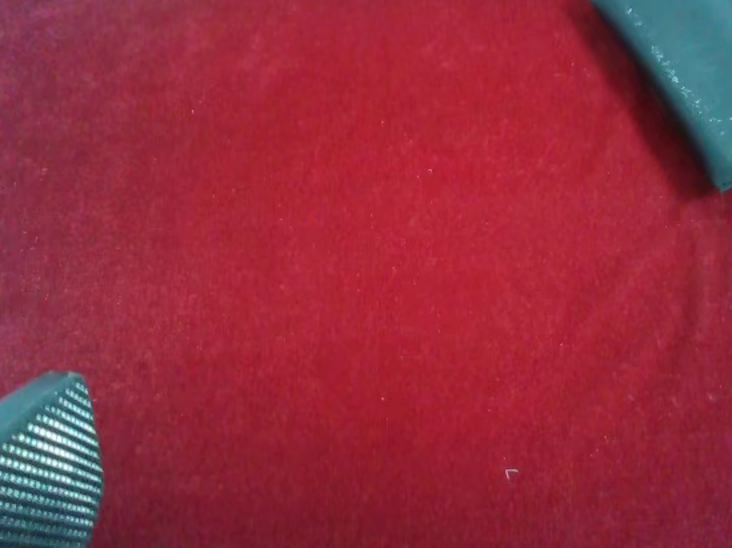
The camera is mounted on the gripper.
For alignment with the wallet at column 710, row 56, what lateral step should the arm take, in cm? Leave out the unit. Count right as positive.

16.5

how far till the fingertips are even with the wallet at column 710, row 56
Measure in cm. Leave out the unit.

34.5

